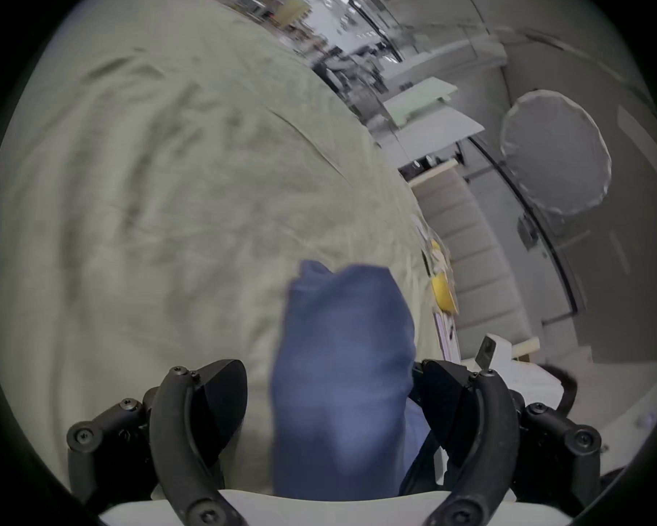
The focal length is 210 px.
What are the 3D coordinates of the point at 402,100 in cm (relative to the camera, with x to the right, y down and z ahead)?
(141.9, -321.0, 306.7)

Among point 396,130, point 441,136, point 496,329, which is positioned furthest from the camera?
point 396,130

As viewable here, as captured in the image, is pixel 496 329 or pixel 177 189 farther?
pixel 496 329

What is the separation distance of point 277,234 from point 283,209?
0.03m

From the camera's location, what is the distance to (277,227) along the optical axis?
15.8 cm

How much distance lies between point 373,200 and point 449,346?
0.53 metres

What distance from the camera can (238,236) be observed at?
0.413 feet

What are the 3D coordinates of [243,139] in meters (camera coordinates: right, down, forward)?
(-0.075, -0.109, 0.153)

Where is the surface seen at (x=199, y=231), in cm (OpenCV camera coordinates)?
(-7.4, -1.9, 10.4)

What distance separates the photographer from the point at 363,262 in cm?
25.4

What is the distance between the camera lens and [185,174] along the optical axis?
0.10m

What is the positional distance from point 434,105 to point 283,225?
4411mm

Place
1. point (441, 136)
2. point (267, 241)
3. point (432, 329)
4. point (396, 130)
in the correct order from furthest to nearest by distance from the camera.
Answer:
1. point (396, 130)
2. point (441, 136)
3. point (432, 329)
4. point (267, 241)

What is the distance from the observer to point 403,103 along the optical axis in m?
3.00

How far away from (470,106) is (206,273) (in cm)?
803.8

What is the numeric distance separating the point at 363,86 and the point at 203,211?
15.200 ft

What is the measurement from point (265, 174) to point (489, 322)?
1000 millimetres

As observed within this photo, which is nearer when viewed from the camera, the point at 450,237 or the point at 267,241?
the point at 267,241

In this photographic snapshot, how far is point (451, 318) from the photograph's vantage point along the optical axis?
741 mm

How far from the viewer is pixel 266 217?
0.498ft

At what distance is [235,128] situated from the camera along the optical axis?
5.79 inches

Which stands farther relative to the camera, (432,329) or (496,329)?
(496,329)

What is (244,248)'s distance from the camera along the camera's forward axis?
5.02 inches
